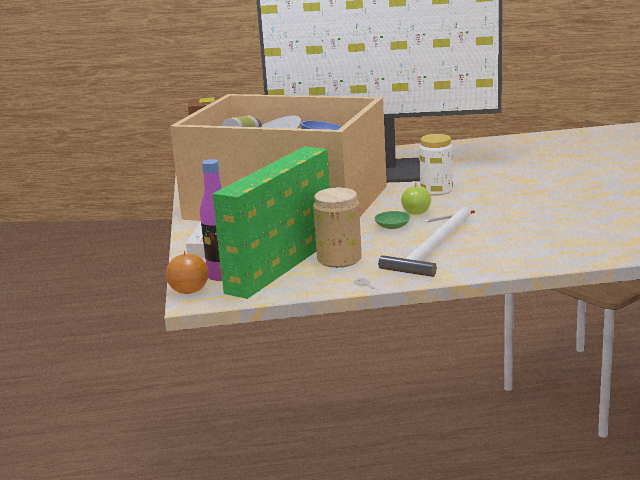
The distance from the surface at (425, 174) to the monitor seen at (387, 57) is 0.31 m.
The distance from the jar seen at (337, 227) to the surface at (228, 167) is 0.37 m.
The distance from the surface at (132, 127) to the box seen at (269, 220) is 3.17 m.
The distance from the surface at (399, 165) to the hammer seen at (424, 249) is 0.59 m.
